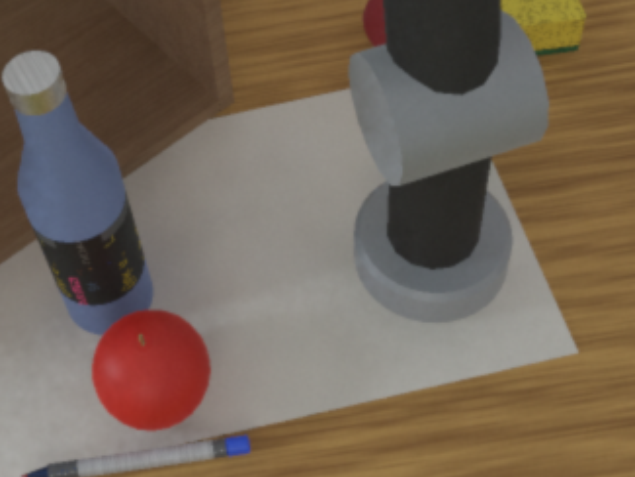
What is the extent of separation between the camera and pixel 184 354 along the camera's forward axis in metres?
0.659

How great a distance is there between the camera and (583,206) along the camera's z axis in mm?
781

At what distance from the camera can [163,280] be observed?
29.74 inches

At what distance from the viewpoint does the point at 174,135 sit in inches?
31.98

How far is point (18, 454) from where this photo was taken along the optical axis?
0.691m
